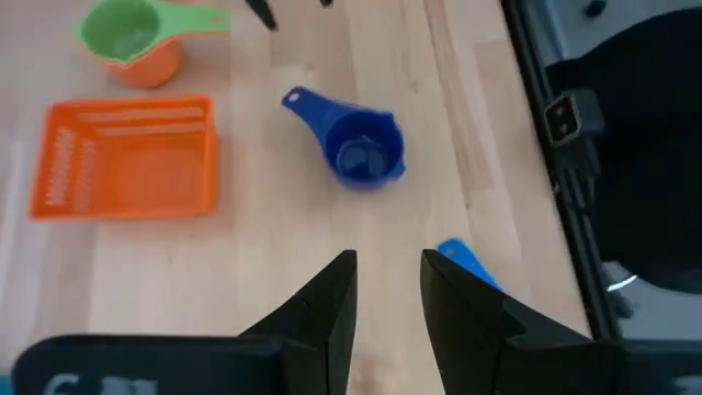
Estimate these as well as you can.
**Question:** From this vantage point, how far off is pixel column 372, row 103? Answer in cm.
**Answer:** 39.7 cm

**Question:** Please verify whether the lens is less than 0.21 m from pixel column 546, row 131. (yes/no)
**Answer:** No

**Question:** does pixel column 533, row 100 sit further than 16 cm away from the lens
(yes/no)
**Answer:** Yes

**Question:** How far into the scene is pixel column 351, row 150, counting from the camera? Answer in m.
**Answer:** 0.377 m

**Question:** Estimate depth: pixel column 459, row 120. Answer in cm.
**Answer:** 39.4 cm

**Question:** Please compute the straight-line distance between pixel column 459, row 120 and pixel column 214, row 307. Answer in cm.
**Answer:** 32.0 cm

